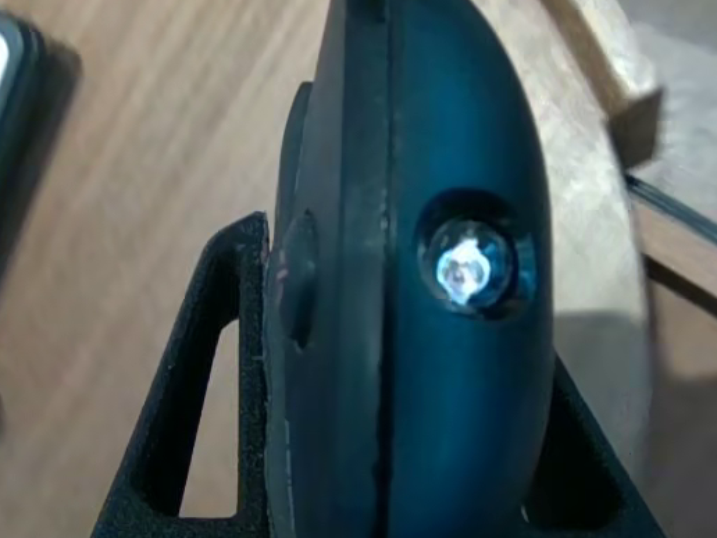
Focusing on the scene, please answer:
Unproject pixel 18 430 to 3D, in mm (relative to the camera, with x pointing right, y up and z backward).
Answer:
(-125, -59, -325)

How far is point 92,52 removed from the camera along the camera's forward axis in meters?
0.31

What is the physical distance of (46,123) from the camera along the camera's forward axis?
1.048 ft

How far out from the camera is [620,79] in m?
0.27

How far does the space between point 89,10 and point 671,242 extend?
20.9 cm

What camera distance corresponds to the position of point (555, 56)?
0.907 feet

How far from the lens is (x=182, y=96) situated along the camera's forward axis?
306 mm

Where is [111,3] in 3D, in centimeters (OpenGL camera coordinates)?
(-8.7, 9.3, -31.2)

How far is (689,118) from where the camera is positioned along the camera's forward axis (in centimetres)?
83.1

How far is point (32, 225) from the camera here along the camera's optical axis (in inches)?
12.67

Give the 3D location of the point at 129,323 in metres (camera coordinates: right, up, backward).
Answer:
(-0.080, -0.019, -0.313)

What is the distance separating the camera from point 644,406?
0.27m

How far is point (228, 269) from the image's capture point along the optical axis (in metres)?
0.12
